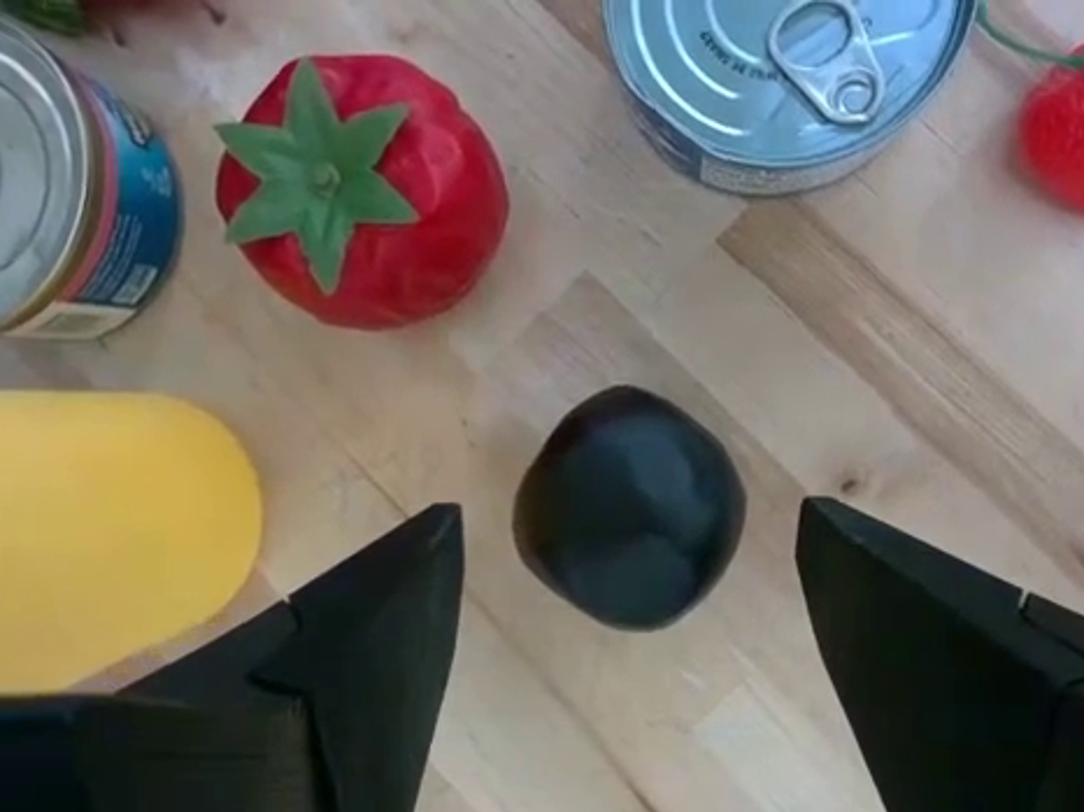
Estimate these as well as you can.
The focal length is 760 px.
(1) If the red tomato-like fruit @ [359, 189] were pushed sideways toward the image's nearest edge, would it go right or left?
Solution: Left
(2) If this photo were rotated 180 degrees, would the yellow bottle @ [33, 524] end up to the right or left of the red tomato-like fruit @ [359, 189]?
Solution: Right
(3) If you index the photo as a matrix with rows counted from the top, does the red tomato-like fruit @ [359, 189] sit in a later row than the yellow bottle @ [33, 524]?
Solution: No
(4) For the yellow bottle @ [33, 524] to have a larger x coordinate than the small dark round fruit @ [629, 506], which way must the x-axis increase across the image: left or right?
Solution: Left
